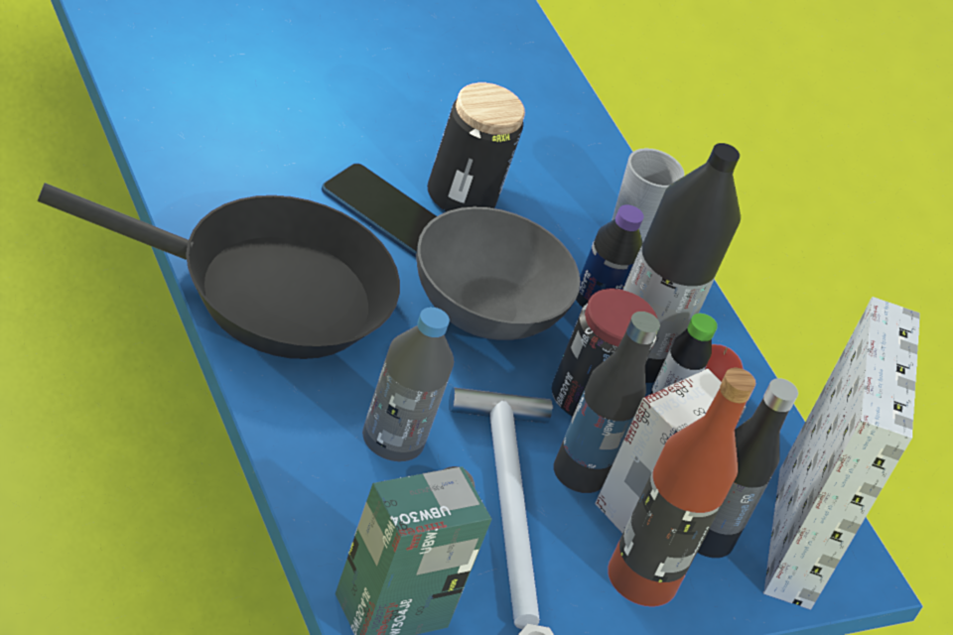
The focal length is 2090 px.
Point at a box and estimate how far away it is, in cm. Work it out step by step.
Position in the image: (412, 554)
Edge pixels: (355, 532), (470, 571)
Size in the image = √((470 - 355)² + (571 - 532)²) = 121 px
Real size ≈ 11.6 cm
Distance from the camera = focal length · real size / size in the image = 2090 · 11.6 / 121 = 200.4 cm
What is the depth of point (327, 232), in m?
2.40
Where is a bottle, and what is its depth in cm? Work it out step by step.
Position in the image: (612, 254)
Edge pixels: (591, 250), (632, 266)
Size in the image = √((632 - 591)² + (266 - 250)²) = 44 px
Real size ≈ 5.1 cm
Distance from the camera = focal length · real size / size in the image = 2090 · 5.1 / 44 = 242.2 cm
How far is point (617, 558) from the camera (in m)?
2.14
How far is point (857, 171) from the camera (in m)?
3.86
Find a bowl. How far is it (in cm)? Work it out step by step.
Position in the image: (495, 273)
Edge pixels: (420, 237), (567, 310)
Size in the image = √((567 - 420)² + (310 - 237)²) = 164 px
Real size ≈ 18.7 cm
Distance from the camera = focal length · real size / size in the image = 2090 · 18.7 / 164 = 238.3 cm
